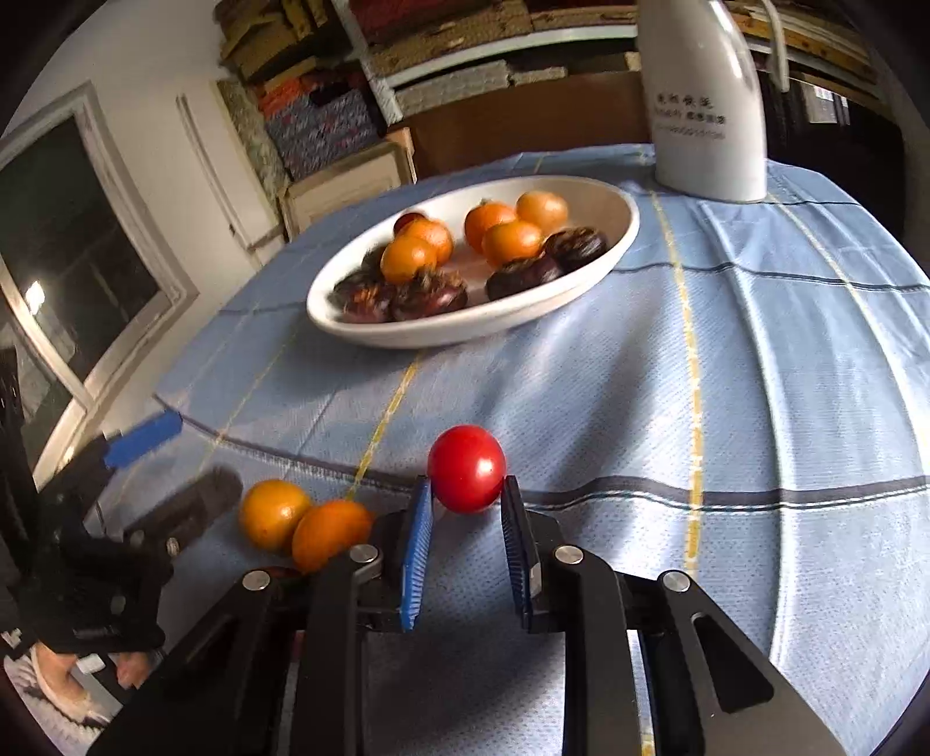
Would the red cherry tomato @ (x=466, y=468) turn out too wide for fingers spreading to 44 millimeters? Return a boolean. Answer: False
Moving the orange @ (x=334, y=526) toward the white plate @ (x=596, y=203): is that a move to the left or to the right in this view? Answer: Right
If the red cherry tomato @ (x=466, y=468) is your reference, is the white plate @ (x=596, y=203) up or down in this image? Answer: Up
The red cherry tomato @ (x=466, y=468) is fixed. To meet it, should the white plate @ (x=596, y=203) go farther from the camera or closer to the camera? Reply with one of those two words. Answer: Closer
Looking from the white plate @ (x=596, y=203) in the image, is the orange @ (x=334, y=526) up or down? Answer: Down
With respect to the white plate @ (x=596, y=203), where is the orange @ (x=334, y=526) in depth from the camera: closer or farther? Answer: Closer
